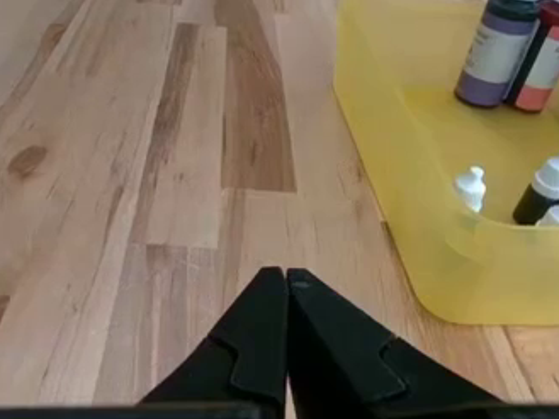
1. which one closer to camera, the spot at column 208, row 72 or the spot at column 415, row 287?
The spot at column 415, row 287
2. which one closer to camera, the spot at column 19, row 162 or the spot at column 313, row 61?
The spot at column 19, row 162
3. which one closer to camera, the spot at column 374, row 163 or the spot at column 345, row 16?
The spot at column 374, row 163
